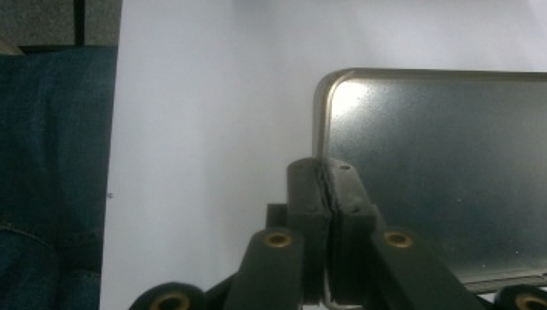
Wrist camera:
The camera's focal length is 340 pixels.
* **camera-nearest of pixel x=234, y=135 and pixel x=225, y=257:** Pixel x=225, y=257.
* **camera distance difference pixel x=529, y=5 vs pixel x=248, y=168:** 11.2 cm.
* **pixel x=40, y=80 distance from viewpoint:** 27.6 cm.
* **pixel x=240, y=83 distance from viewpoint:** 23.7 cm.
* **pixel x=54, y=273 z distance from camera:** 23.9 cm.
